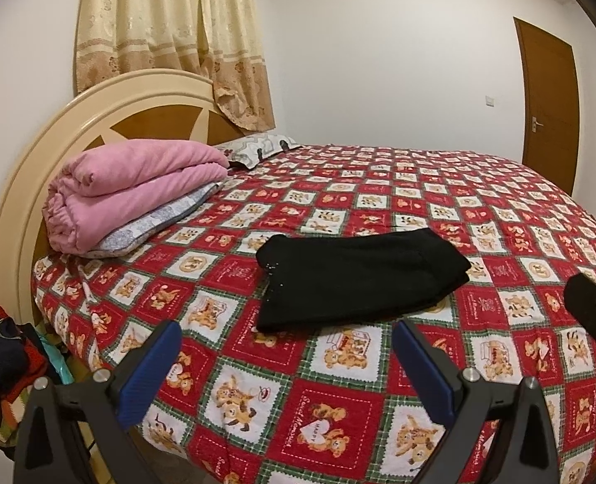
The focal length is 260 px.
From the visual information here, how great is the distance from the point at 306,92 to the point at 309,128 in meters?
0.360

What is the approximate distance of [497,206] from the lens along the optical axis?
1.817ft

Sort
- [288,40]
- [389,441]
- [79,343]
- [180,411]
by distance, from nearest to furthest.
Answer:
[389,441], [180,411], [79,343], [288,40]

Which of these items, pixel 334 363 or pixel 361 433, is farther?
pixel 334 363

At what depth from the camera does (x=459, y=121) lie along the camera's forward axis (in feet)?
5.961

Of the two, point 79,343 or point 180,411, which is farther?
point 79,343

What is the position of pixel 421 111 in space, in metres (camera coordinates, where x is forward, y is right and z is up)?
(1.895, 1.138, 1.186)

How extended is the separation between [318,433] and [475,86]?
271.0 centimetres

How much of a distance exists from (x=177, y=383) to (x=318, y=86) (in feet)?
8.044

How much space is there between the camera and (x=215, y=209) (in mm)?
682

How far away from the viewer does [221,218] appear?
621 millimetres

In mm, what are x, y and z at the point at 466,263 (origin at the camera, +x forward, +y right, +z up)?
(284, 226, -28)

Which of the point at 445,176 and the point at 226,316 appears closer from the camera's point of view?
the point at 226,316

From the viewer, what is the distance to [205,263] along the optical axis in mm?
433

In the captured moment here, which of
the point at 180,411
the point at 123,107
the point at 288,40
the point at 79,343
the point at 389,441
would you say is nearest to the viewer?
the point at 389,441

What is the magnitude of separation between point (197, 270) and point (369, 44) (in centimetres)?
242.3

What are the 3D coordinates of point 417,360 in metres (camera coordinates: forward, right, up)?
(0.084, 0.047, -0.046)

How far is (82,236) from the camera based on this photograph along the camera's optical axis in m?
0.390

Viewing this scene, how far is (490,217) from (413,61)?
6.710 ft

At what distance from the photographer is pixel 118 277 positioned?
41.5 cm

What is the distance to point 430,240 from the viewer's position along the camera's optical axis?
1.146 ft

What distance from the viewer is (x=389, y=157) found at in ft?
3.659

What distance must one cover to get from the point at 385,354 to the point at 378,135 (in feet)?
7.438
